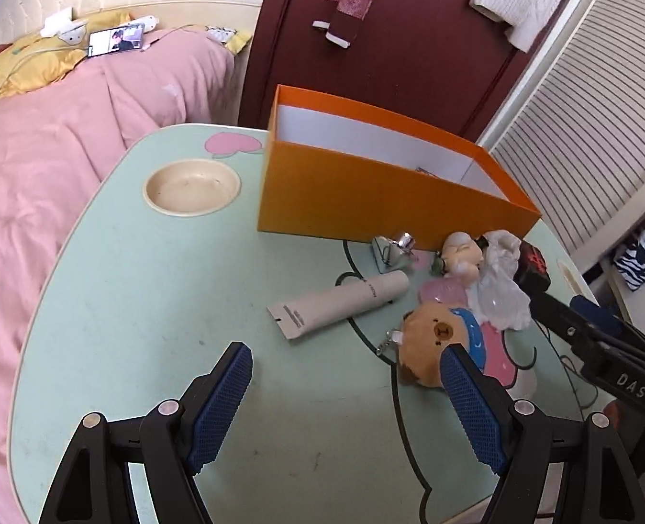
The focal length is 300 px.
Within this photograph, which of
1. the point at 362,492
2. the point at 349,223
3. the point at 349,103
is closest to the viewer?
the point at 362,492

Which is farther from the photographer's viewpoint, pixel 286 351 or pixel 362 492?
pixel 286 351

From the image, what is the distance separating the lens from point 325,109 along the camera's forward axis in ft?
0.815

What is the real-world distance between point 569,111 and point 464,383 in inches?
34.48

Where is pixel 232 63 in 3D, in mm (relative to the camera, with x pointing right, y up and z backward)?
(-218, 461, -552)

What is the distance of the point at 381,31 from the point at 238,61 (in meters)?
0.397

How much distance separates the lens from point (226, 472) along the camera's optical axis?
0.319 ft

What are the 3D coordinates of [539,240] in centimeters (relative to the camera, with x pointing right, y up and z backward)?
(30.2, 3.2, -33.2)

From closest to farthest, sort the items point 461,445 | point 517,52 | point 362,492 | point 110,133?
1. point 362,492
2. point 461,445
3. point 110,133
4. point 517,52

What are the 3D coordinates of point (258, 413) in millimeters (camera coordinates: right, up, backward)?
(-30, -68, -119)

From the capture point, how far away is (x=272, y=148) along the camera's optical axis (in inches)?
5.89

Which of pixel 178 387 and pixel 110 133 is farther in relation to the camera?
pixel 110 133

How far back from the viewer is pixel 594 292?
0.476 m

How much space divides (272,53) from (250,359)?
2.770ft

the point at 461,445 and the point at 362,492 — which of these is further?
the point at 461,445

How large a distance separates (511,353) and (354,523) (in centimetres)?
16.4

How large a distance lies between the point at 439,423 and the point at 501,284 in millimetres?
126

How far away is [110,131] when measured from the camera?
27.8cm

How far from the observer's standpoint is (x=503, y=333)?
0.191 m

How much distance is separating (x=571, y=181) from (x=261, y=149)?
2.401ft

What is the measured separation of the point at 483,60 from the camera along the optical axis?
637 mm

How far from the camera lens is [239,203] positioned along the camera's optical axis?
0.678ft

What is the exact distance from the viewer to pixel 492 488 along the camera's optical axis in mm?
109
